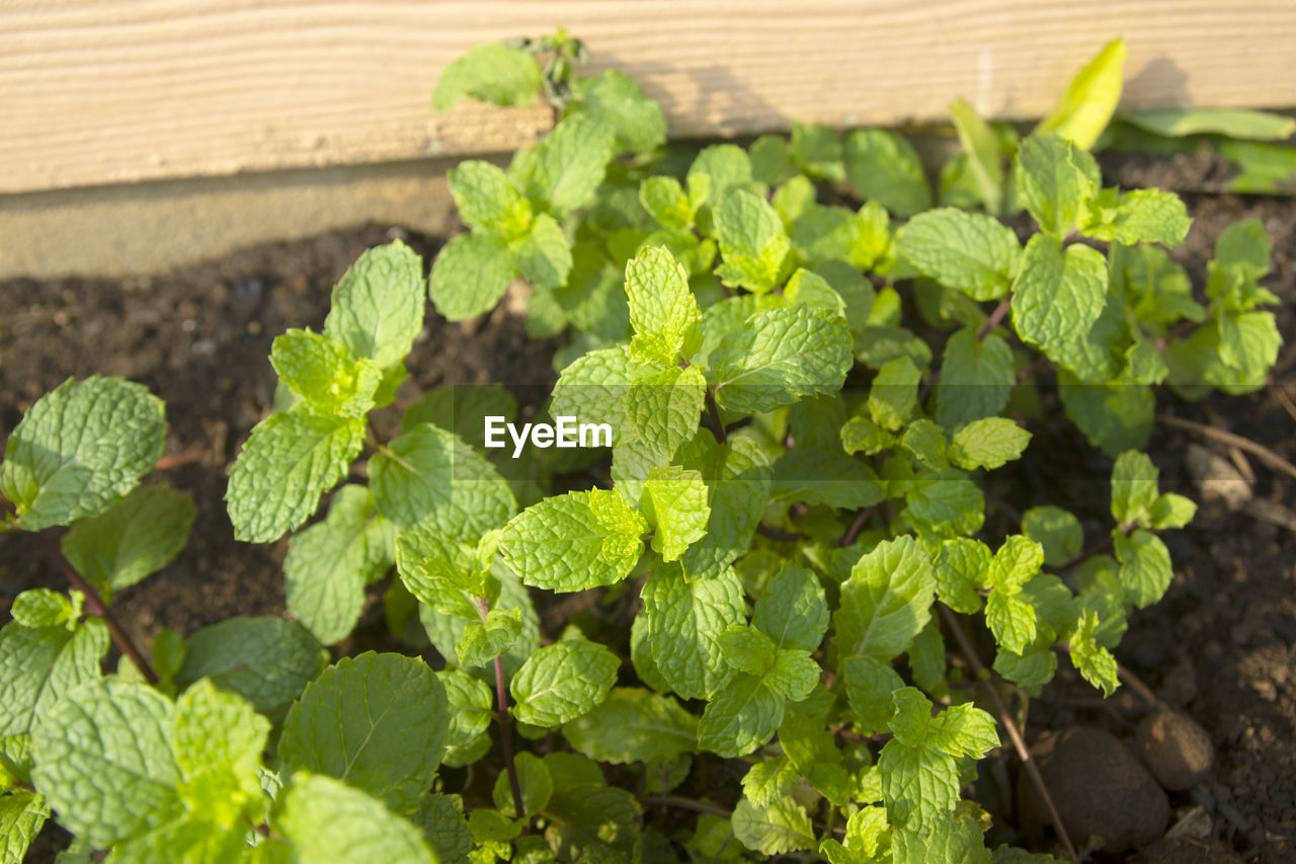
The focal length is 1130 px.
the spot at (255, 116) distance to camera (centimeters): 39.0
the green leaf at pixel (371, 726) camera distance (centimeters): 25.2
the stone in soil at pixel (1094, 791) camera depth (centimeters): 30.8
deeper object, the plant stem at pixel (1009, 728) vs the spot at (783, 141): spot at (783, 141)
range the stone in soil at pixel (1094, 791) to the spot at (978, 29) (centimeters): 25.5
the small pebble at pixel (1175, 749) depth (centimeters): 31.8
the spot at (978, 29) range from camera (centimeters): 39.8
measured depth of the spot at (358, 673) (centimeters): 25.6
